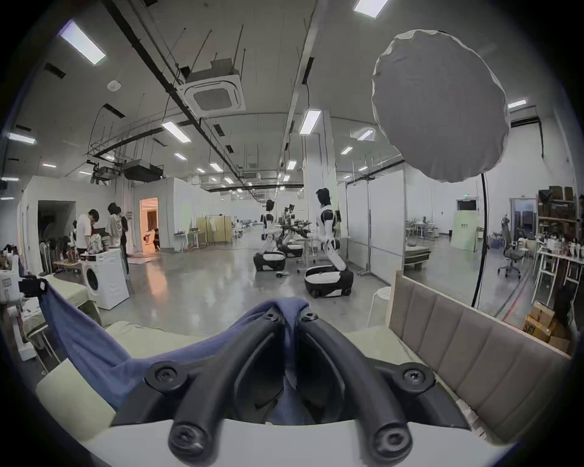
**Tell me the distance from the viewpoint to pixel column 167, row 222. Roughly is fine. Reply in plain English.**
The estimated depth of pixel column 167, row 222 from the camera is 5.8 meters.

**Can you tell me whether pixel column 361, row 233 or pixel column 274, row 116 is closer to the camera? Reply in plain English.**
Of pixel column 361, row 233 and pixel column 274, row 116, the shallower in depth is pixel column 361, row 233.

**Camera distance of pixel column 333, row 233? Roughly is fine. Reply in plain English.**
The camera's distance to pixel column 333, row 233 comes out to 2.3 meters.

